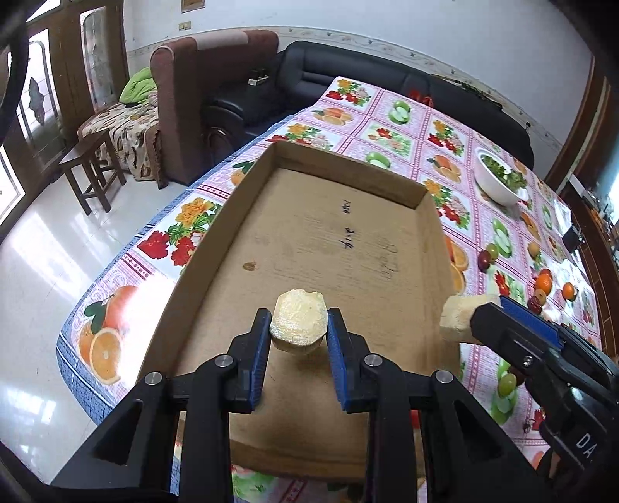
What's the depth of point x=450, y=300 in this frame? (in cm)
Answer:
12cm.
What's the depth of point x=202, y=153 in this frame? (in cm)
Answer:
131cm.
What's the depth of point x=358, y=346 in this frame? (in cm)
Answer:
9cm.
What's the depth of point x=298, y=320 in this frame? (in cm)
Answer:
11cm.
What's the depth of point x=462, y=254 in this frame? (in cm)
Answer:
25cm.
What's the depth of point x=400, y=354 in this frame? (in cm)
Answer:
17cm.
